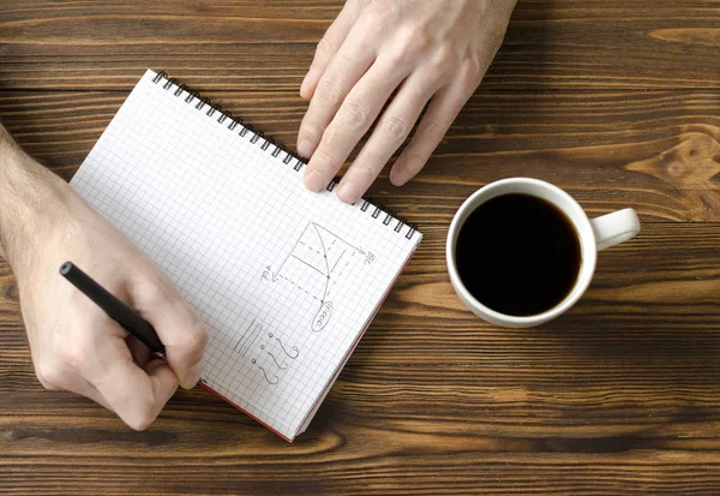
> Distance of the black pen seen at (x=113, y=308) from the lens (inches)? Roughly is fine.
About 21 in
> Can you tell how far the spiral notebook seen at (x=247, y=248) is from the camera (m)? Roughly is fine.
About 0.64 m
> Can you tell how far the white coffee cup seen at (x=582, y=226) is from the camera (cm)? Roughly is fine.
About 58 cm
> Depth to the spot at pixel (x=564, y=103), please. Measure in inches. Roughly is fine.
About 26 in
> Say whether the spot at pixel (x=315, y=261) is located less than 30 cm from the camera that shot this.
No
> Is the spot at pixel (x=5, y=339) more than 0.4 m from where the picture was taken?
Yes
